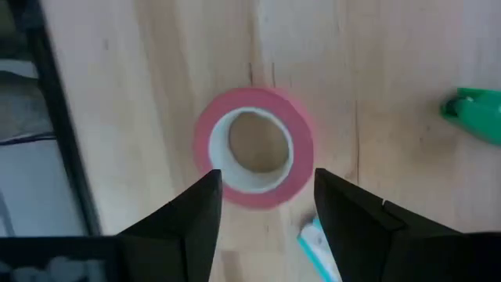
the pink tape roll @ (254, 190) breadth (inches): 2
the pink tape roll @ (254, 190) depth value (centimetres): 12
